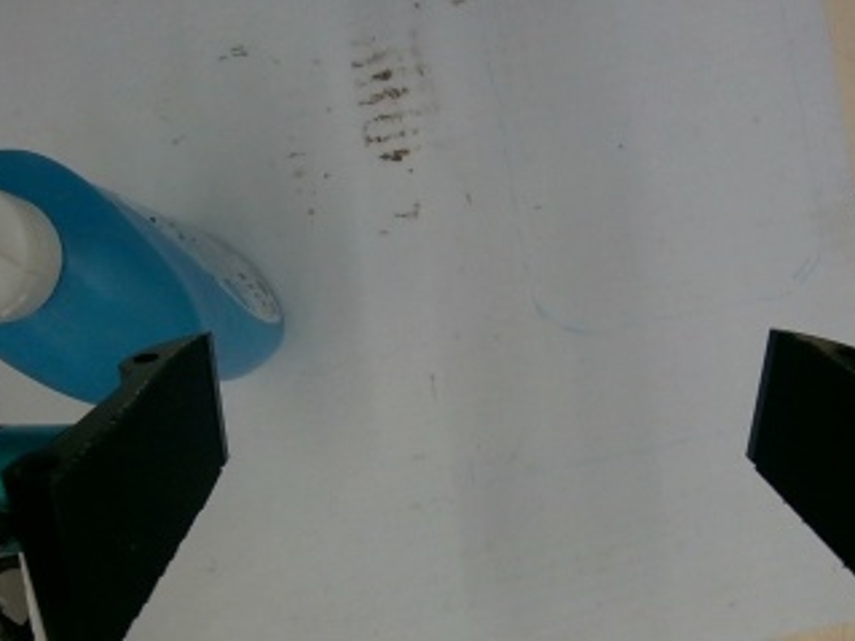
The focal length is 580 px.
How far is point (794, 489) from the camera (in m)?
0.09
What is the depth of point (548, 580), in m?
0.33
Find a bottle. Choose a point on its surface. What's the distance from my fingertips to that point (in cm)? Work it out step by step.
Where the fingertips would meet: at (468, 352), depth ≈ 11.2 cm
Bottle: at (20, 256), depth ≈ 13.1 cm
Ahead = object depth - fingertip depth = 13.1 - 11.2 = 1.9 cm
Right of the fingertips ≈ -10.0 cm
Down from the fingertips ≈ -2.1 cm
Distance = sqrt(ahead^2 + right^2 + down^2) = sqrt(1.9^2 + (-10.0)^2 + (-2.1)^2) = 10.4 cm
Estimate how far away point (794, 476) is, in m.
0.09
